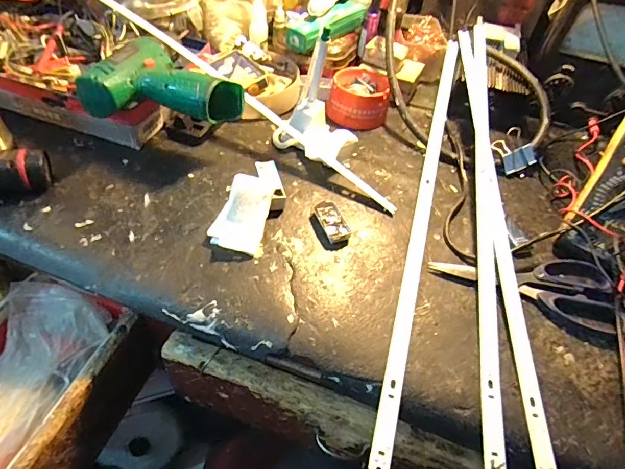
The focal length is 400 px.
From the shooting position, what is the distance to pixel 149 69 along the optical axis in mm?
438

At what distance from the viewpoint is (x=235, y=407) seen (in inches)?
16.82

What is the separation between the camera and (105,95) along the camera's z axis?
0.397 metres

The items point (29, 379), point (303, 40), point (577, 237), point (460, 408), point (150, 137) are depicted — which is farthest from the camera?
point (303, 40)

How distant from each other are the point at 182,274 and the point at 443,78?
45.1 centimetres

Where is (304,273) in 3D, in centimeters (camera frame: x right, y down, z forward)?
(-0.8, 3.7, 37.5)

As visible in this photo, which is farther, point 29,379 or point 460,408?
point 29,379

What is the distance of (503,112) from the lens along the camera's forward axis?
63.8 cm

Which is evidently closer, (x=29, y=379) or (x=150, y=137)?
(x=29, y=379)

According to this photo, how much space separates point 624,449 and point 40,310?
1.750ft

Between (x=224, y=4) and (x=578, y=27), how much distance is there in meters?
0.482

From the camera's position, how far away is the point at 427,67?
0.642m

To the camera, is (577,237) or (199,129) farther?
(199,129)

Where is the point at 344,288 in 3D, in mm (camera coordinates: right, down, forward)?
(30, 50, 371)

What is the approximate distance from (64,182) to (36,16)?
329 mm

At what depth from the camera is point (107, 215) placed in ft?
1.314

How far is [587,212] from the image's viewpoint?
0.414m

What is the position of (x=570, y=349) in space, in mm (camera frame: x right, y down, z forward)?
(229, 102, 356)

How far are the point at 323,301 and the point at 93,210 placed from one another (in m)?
0.250

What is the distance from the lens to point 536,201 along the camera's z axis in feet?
1.624

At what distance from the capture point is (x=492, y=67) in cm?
58.3

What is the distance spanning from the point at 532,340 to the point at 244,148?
36.9 centimetres

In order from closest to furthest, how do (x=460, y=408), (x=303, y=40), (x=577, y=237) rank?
(x=460, y=408) < (x=577, y=237) < (x=303, y=40)
